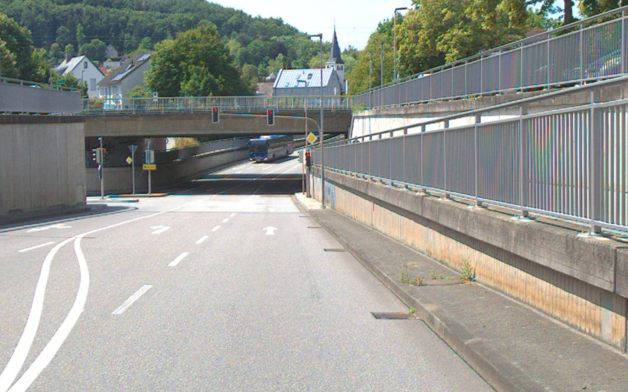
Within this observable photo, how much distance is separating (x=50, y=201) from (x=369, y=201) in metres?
19.4

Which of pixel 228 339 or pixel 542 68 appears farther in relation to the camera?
pixel 542 68

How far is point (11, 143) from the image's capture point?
36172 millimetres

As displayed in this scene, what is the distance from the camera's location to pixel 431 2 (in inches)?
1899

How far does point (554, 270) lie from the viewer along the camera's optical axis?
381 inches

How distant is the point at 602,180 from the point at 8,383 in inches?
205

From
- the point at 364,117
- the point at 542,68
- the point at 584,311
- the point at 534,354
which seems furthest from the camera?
the point at 364,117

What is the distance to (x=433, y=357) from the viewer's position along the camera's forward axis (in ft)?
28.0

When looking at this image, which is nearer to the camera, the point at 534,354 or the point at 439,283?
the point at 534,354

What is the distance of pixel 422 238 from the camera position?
720 inches

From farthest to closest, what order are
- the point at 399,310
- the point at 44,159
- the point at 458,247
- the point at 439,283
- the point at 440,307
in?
the point at 44,159 → the point at 458,247 → the point at 439,283 → the point at 399,310 → the point at 440,307

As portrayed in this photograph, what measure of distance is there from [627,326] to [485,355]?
3.76 feet

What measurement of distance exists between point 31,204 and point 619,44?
2727 cm

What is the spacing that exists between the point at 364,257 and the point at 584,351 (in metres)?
10.7

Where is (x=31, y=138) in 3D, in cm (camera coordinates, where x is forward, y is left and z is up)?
(3911, 1151, 225)

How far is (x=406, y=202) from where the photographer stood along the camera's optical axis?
19745mm

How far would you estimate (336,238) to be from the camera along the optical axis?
24729 mm

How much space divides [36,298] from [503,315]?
5.93 meters

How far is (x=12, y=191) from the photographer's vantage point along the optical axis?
36.0 meters

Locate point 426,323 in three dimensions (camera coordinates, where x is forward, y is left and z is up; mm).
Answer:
(10337, -1203, -1308)

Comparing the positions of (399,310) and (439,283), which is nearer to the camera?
(399,310)

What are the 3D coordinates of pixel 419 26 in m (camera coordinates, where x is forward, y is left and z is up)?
(47.22, -5.18, 7.94)

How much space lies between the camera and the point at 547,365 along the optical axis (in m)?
7.30
